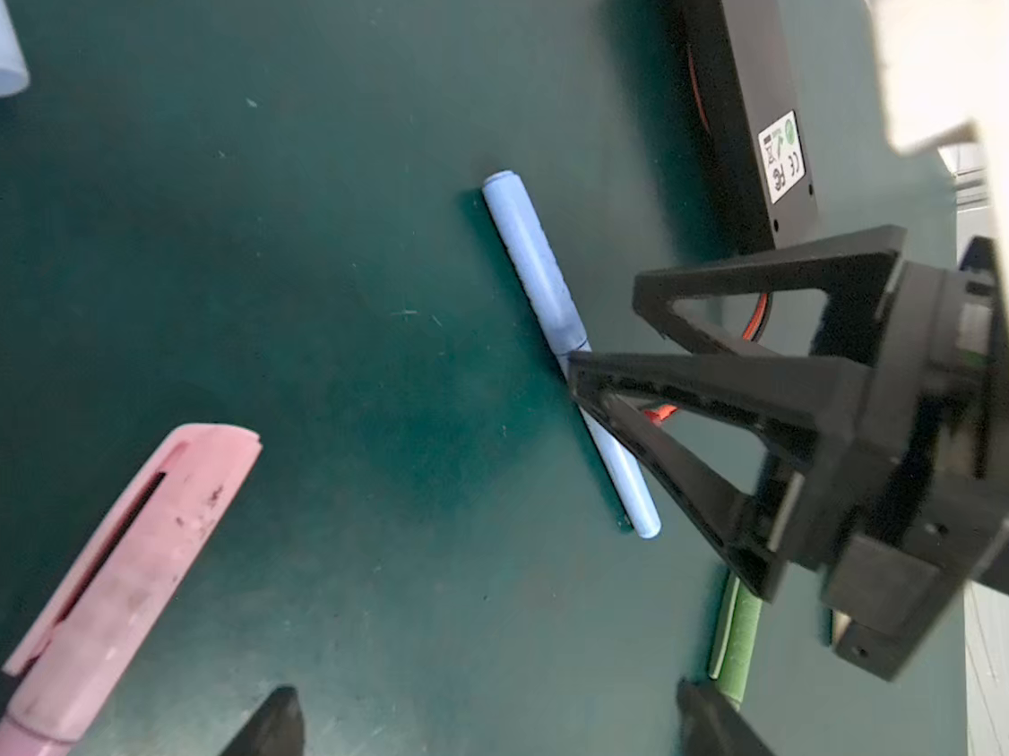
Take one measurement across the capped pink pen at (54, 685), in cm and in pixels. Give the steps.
Physical size ≈ 1.8 cm
Endpoints: (9, 656), (98, 713)
Apparent size = √((98 − 9)² + (713 − 656)²) = 106 px
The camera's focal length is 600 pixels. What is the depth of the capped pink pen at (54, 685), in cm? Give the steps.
Distance = focal length × physical size ÷ apparent size = 600 × 1.8 ÷ 106 = 10.2 cm
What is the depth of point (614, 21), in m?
0.247
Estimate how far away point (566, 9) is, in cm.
22.6
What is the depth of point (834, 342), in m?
0.180
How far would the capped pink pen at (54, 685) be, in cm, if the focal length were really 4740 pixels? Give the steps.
Distance = focal length × physical size ÷ apparent size = 4740 × 1.8 ÷ 106 = 80.5 cm
